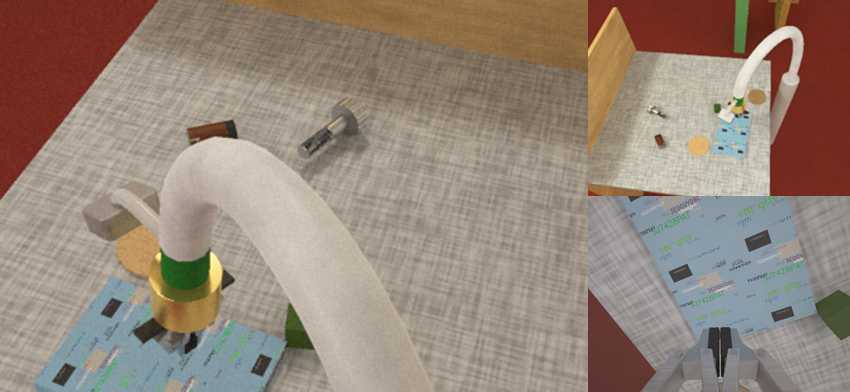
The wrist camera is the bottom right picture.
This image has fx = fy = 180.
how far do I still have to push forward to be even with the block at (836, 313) 5.5 centimetres
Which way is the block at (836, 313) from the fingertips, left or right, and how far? Right: 11.8 centimetres
